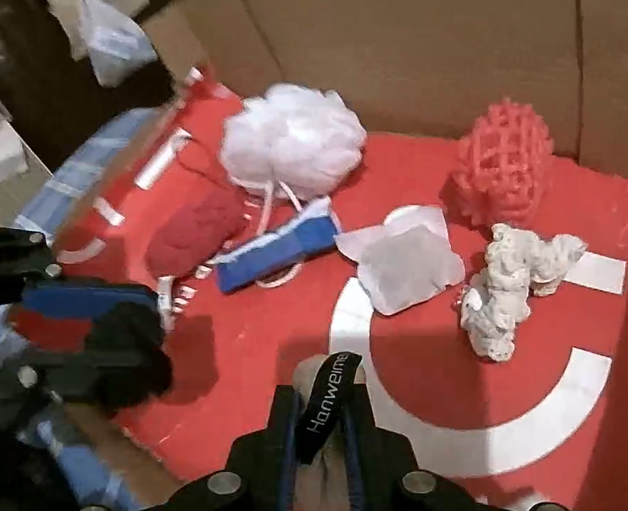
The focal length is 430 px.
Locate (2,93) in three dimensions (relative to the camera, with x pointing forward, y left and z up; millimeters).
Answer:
(949, 899, 490)

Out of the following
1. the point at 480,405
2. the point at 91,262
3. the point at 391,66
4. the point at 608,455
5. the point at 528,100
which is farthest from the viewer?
the point at 91,262

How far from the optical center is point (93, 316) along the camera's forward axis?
165 millimetres

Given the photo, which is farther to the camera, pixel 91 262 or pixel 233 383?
pixel 91 262

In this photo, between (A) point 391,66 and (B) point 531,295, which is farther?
(A) point 391,66

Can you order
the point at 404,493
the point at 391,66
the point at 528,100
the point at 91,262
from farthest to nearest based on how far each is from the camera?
the point at 91,262 → the point at 391,66 → the point at 528,100 → the point at 404,493

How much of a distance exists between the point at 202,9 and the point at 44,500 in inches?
13.76

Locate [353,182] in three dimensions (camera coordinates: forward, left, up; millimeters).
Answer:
(279, -26, 48)

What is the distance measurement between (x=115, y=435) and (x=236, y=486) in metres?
0.153

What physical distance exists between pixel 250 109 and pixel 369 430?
0.670 ft

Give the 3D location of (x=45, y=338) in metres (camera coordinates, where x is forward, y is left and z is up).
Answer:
(0.256, 0.188, -0.055)

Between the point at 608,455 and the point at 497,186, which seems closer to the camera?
the point at 608,455

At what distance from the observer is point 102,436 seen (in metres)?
0.186

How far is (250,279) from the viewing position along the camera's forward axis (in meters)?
0.243

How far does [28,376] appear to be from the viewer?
0.121 meters

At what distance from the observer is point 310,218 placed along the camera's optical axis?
241mm

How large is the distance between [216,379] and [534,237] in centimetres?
17.3

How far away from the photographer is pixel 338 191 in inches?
10.97

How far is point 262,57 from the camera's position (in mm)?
299

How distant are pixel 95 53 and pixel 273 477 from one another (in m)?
1.357

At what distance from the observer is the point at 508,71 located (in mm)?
207

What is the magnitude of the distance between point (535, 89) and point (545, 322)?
4.99 inches

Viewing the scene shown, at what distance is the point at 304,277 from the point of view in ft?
0.791
